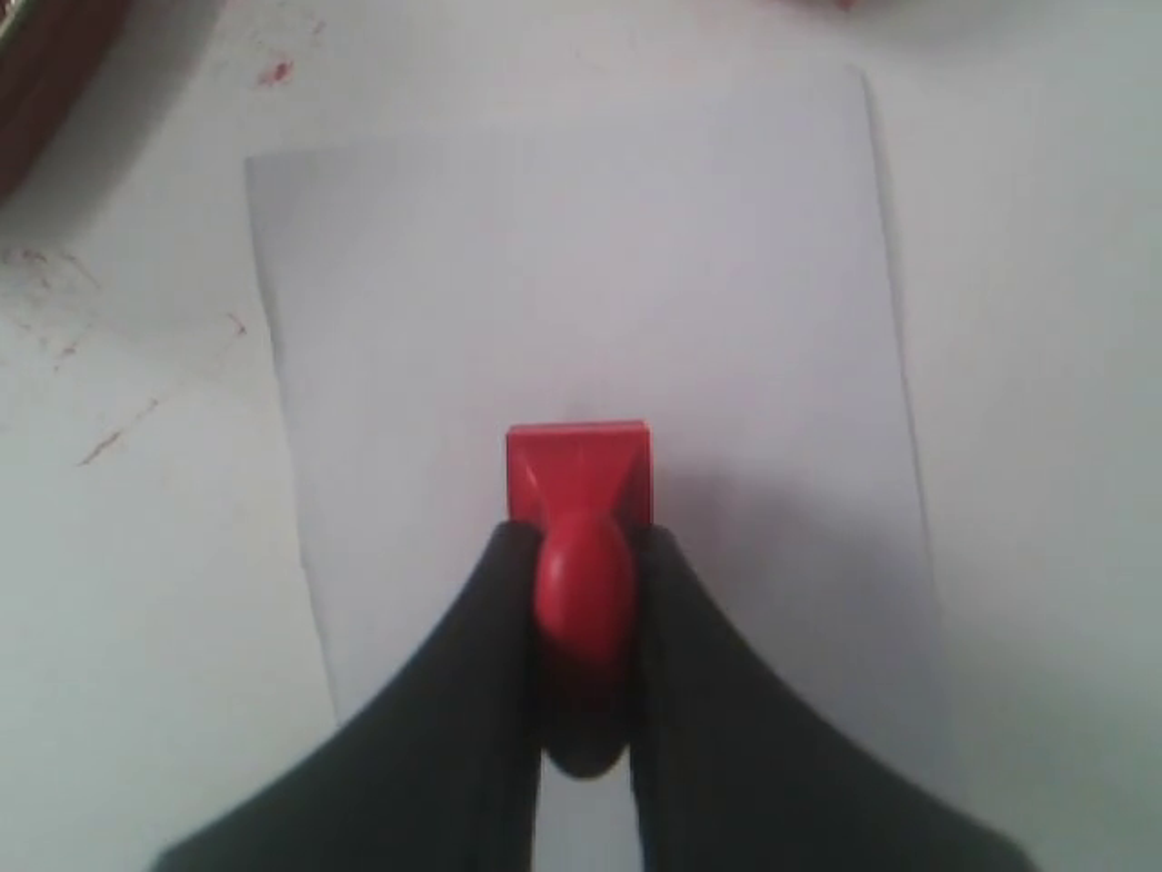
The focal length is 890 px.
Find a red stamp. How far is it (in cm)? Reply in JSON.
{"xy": [578, 476], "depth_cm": 11.5}
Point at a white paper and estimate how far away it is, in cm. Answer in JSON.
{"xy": [601, 289], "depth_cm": 16.0}
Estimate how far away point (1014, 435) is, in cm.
15.9
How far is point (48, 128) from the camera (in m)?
0.16
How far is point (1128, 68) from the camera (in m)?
0.16
